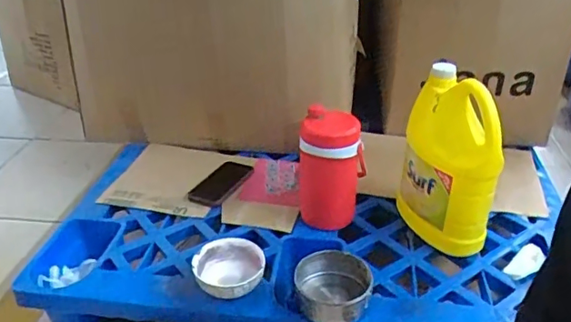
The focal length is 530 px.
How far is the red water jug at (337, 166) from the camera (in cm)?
99.9
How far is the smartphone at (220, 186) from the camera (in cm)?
116.2
